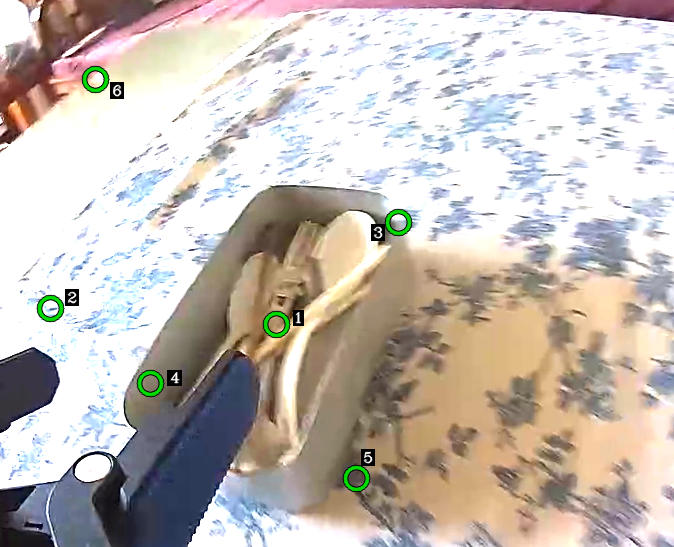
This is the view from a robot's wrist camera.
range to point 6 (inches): 35.5
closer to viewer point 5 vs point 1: point 5
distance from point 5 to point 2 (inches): 13.1
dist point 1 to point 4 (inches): 3.7
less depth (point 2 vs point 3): point 3
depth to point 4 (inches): 12.2
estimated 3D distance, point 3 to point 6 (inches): 32.5
